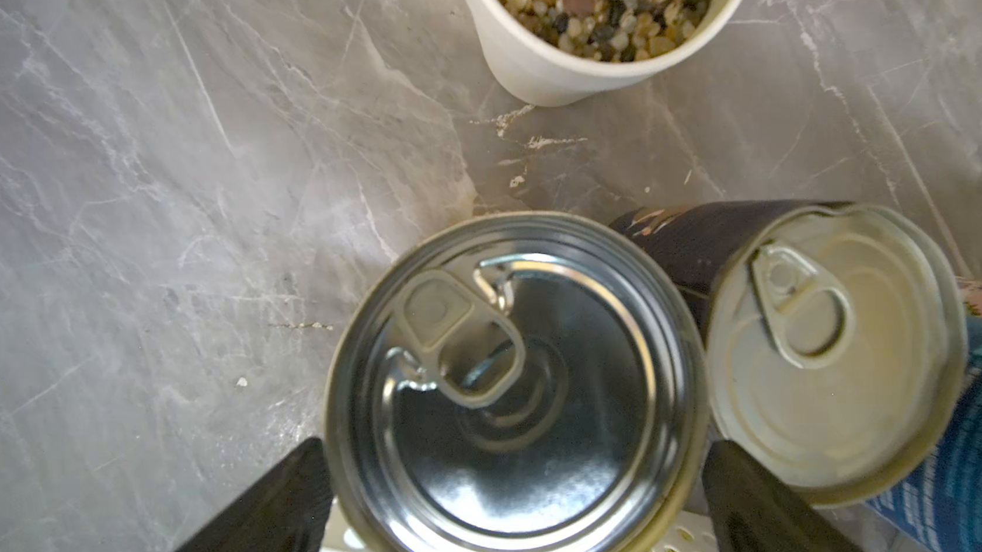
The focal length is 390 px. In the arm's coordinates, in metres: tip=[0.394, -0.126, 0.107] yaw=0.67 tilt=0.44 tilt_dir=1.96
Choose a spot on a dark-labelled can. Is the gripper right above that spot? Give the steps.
Dark-labelled can: pixel (515, 429)
Where the gripper would land: (512, 460)
Error right in the picture ≈ 0.000 m
Error up in the picture ≈ 0.009 m
Picture right, in the arm's axes = (cos(yaw), sin(yaw)) = (cos(0.67), sin(0.67)) = (0.784, 0.621)
Picture up, in the arm's axes = (-sin(yaw), cos(yaw)) = (-0.621, 0.784)
Move = error right × picture right + error up × picture up = 0.000 × (0.784, 0.621) + 0.009 × (-0.621, 0.784) = (-0.006, 0.007) m
New position = tip + move = (0.394, -0.126) + (-0.006, 0.007) = (0.388, -0.119) m
Distance to move = √((-0.006)² + 0.007²) = 0.009 m
Lined up (within 0.02 m)? 0.009 < 0.02, so yes
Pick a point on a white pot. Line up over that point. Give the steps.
White pot: pixel (546, 76)
Where the gripper would land: (512, 460)
Error right in the picture ≈ 0.015 m
Error up in the picture ≈ 0.096 m
Picture right, in the arm's axes = (cos(yaw), sin(yaw)) = (cos(0.67), sin(0.67)) = (0.784, 0.621)
Picture up, in the arm's axes = (-sin(yaw), cos(yaw)) = (-0.621, 0.784)
Move = error right × picture right + error up × picture up = 0.015 × (0.784, 0.621) + 0.096 × (-0.621, 0.784) = (-0.048, 0.085) m
New position = tip + move = (0.394, -0.126) + (-0.048, 0.085) = (0.346, -0.041) m
Distance to move = √((-0.048)² + 0.085²) = 0.098 m
Lined up to begin with (within 0.02 m)? 0.098 ≥ 0.02, so no
